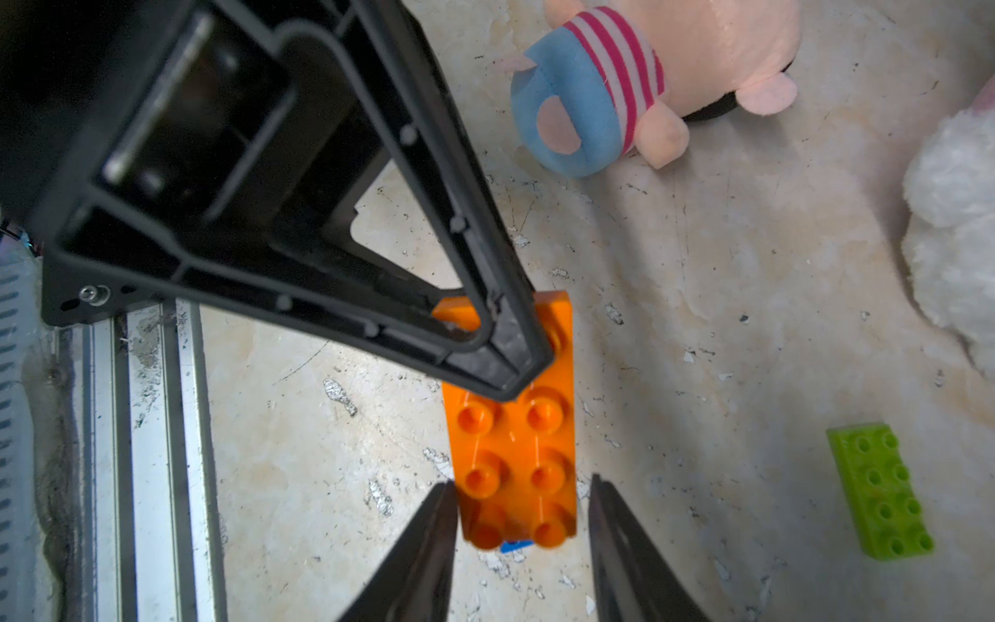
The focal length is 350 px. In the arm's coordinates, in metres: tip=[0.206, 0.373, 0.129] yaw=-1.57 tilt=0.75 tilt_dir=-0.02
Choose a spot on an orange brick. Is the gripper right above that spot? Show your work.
Orange brick: pixel (514, 447)
Going straight down, the gripper lands at: (511, 503)
Error right in the picture: about 0.001 m
Error up in the picture: about 0.015 m
Picture right, in the arm's axes = (cos(yaw), sin(yaw)) = (cos(-1.57), sin(-1.57)) = (0.001, -1.000)
Picture up, in the arm's axes = (-sin(yaw), cos(yaw)) = (1.000, 0.001)
Move = error right * picture right + error up * picture up = 0.001 * (0.001, -1.000) + 0.015 * (1.000, 0.001) = (0.015, -0.001) m
Target = tip + move = (0.206, 0.373) + (0.015, -0.001) = (0.221, 0.372) m
Distance to move = sqrt(0.015^2 + (-0.001)^2) = 0.015 m
Lined up (within 0.02 m)? 0.015 < 0.02, so yes
